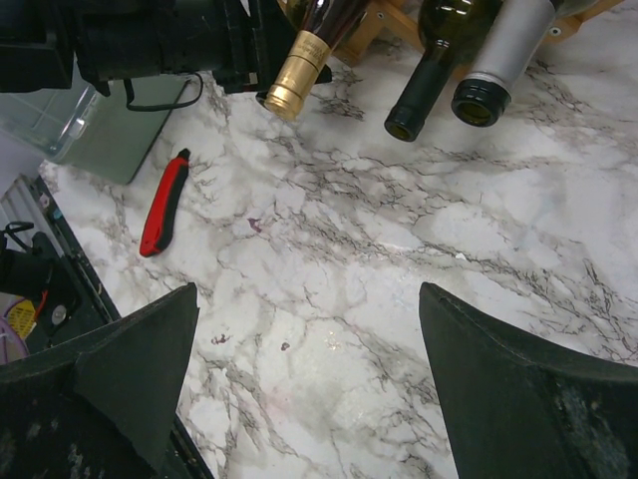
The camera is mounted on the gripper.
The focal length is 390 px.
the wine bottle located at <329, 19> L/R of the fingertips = right
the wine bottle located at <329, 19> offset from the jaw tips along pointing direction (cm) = 24
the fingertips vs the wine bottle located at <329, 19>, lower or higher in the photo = lower
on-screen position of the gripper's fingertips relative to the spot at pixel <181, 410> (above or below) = above
